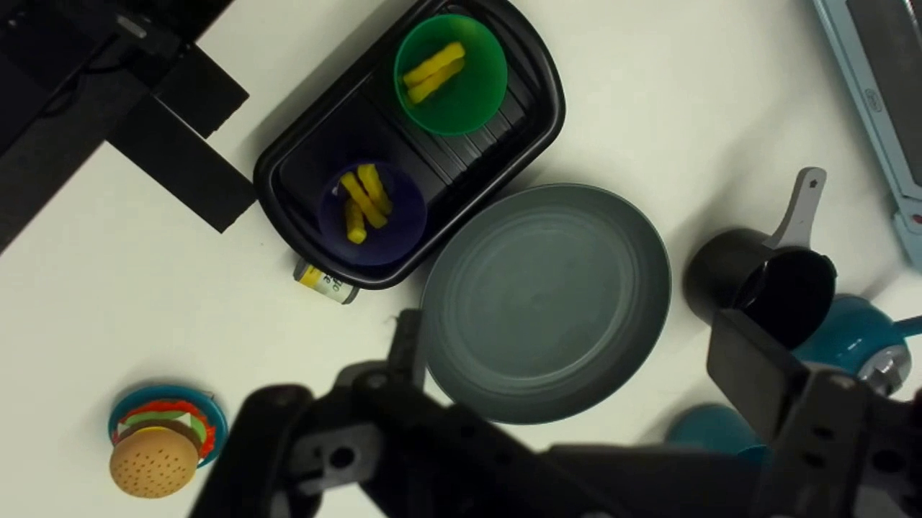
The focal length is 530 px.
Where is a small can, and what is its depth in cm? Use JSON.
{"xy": [312, 278], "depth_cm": 44.3}
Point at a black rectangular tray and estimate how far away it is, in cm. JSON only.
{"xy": [462, 166], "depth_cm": 46.1}
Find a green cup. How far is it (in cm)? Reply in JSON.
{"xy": [456, 110], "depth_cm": 39.8}
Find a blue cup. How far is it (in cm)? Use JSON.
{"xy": [712, 429], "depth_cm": 60.1}
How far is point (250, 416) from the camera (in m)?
0.102
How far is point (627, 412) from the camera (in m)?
0.611
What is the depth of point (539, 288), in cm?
52.0
